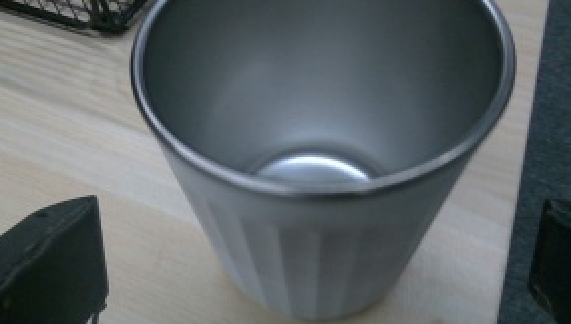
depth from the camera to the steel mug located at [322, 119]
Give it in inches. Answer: 6.9 inches, roughly.
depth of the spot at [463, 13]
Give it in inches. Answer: 4.7 inches, roughly.
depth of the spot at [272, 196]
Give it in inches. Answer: 3.4 inches, roughly.
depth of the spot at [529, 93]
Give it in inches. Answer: 8.9 inches, roughly.
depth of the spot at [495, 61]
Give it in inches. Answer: 4.2 inches, roughly.
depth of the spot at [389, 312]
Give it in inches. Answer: 6.5 inches, roughly.
